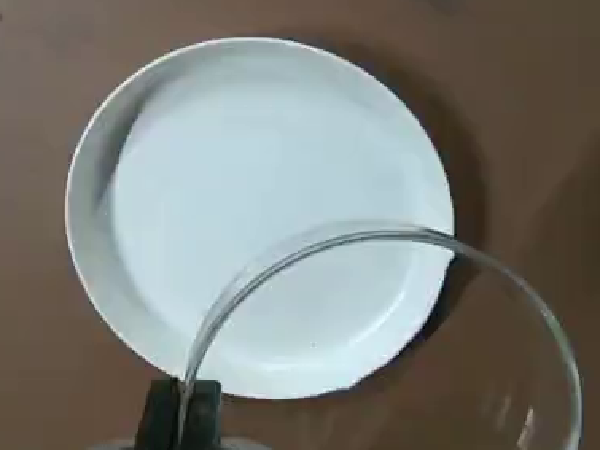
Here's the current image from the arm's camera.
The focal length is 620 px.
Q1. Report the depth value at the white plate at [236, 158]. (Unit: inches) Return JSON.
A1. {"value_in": 11.6}

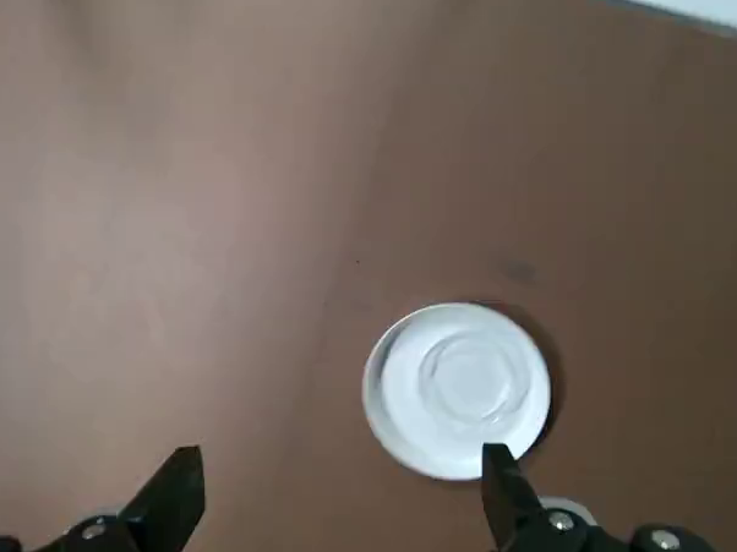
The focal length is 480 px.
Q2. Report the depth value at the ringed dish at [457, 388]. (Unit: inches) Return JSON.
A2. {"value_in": 19.3}

